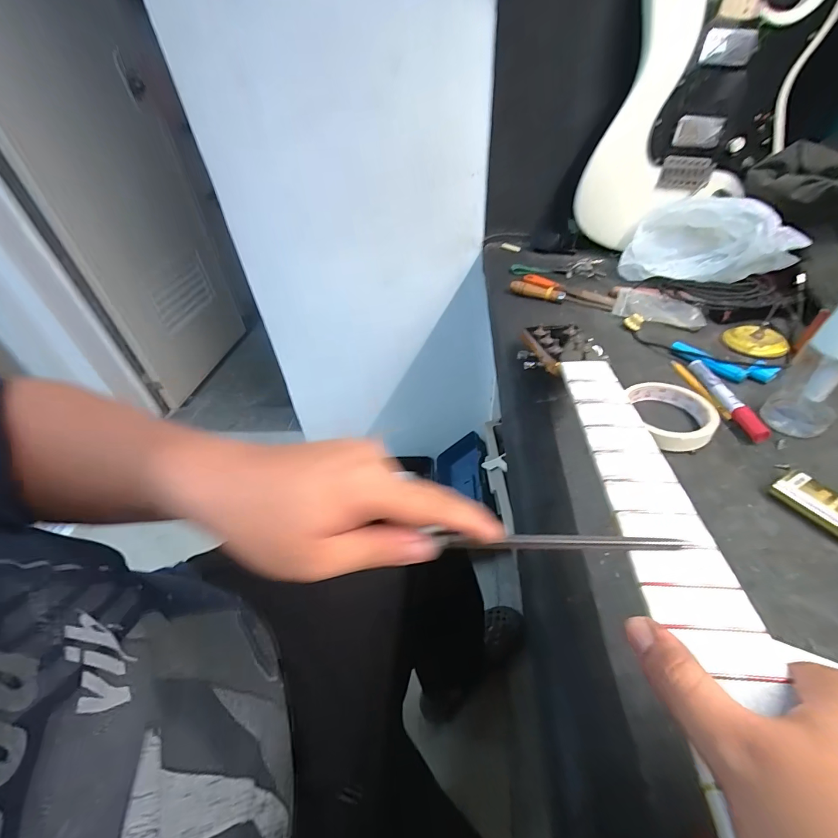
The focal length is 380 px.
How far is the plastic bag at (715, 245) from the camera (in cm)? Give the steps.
Edges: (631, 239), (811, 241)
Actual size across the view ≈ 28.6 cm
Apparent size = √((811 - 631)² + (241 - 239)²) = 180 px
Depth = focal length × actual size / apparent size = 380 × 28.6 / 180 = 60.4 cm
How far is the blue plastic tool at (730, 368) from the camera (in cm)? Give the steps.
Edges: (668, 348), (776, 376)
Actual size across the view ≈ 14.0 cm
Apparent size = √((776 - 668)² + (376 - 348)²) = 112 px
Depth = focal length × actual size / apparent size = 380 × 14.0 / 112 = 47.5 cm
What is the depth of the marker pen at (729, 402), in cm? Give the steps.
Edges: (693, 361), (765, 440)
Actual size across the view ≈ 12.1 cm
Apparent size = √((765 - 693)² + (440 - 361)²) = 107 px
Depth = focal length × actual size / apparent size = 380 × 12.1 / 107 = 43.0 cm
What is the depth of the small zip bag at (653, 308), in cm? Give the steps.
Edges: (614, 300), (706, 319)
Actual size across the view ≈ 14.2 cm
Apparent size = √((706 - 614)² + (319 - 300)²) = 94 px
Depth = focal length × actual size / apparent size = 380 × 14.2 / 94 = 57.4 cm
